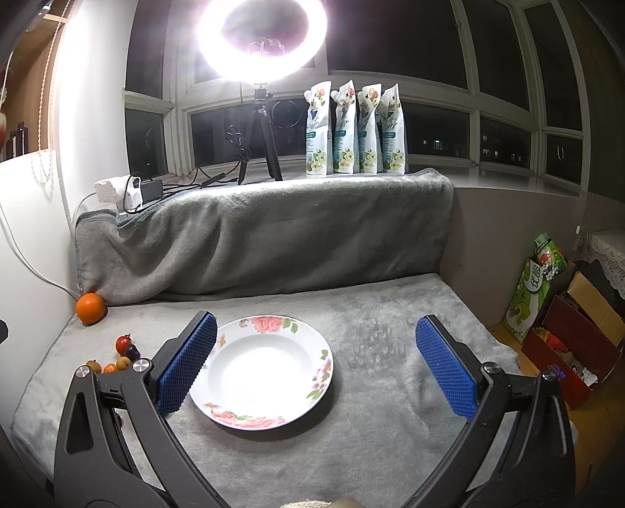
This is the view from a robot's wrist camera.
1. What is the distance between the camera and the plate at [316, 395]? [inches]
8.5
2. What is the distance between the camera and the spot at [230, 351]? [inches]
11.6
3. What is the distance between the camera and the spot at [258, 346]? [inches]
12.2
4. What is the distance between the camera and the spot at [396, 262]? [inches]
17.3
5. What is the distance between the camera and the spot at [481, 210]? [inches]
16.7
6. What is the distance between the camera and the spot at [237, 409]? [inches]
8.2
